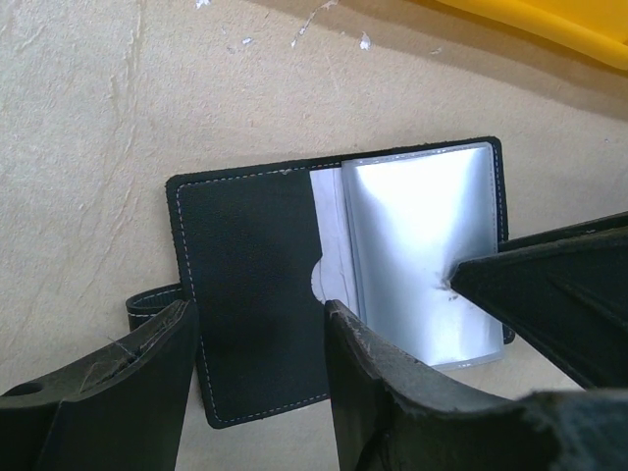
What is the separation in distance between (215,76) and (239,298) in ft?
0.294

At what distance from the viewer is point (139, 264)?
162mm

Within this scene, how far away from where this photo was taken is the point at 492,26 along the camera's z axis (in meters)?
0.211

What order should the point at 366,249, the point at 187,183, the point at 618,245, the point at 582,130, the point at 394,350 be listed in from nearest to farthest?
the point at 394,350 → the point at 618,245 → the point at 187,183 → the point at 366,249 → the point at 582,130

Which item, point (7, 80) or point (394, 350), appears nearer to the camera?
point (394, 350)

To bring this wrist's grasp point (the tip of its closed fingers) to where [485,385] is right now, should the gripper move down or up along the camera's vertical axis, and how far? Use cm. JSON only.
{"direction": "down", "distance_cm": 5.3}

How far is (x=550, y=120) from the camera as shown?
229mm

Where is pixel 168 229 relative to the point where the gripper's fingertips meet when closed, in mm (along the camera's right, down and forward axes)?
(-39, -29, 17)

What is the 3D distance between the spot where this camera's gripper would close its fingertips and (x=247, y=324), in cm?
2.7

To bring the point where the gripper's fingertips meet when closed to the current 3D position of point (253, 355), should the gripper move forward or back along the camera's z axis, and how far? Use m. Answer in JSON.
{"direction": "forward", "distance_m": 0.026}

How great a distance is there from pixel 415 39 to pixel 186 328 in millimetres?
161

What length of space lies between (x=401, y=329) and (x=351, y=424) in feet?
0.335

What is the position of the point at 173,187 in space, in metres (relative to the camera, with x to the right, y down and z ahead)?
(-0.054, -0.018, 0.156)

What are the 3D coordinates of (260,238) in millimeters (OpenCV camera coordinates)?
(-22, 1, 170)

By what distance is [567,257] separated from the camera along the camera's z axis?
14.6 cm

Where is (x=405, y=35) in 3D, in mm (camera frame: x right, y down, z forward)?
(41, -90, 194)

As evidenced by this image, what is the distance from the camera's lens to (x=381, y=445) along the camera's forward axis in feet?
0.226

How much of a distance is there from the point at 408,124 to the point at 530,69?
0.250 feet

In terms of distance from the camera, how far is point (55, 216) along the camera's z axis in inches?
5.87

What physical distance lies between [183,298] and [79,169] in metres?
0.063

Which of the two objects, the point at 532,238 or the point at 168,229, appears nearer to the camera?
the point at 168,229

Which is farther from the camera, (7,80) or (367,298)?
(367,298)

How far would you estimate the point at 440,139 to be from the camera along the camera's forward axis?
0.205 meters

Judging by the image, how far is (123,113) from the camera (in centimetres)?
15.5

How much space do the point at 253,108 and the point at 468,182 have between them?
0.324 ft

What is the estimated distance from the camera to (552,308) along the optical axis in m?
0.151

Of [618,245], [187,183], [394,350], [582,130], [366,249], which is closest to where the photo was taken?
[394,350]
